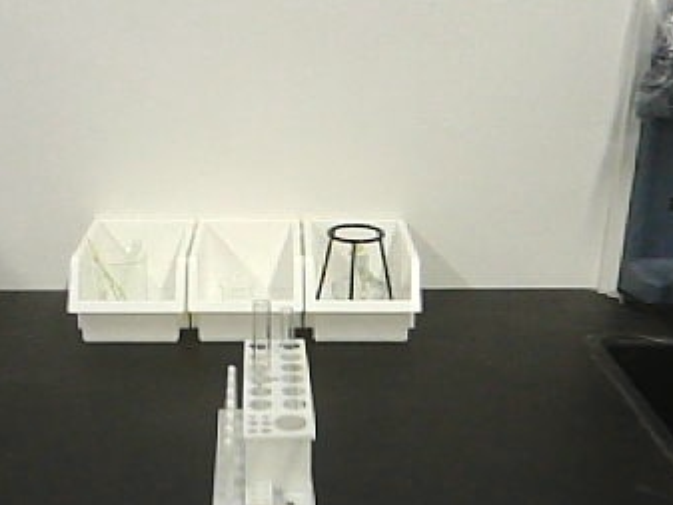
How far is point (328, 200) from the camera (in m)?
1.494
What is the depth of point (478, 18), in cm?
140.1
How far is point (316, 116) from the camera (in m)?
1.445
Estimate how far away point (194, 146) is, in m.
1.470
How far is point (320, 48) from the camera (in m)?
1.407
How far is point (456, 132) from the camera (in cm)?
145.5
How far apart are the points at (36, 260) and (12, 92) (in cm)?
25.1
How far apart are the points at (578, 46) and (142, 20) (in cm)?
62.7
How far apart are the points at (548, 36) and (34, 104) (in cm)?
75.3
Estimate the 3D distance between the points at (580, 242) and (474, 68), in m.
0.317
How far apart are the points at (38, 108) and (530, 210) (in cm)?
75.5
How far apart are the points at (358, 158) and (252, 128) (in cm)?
16.4
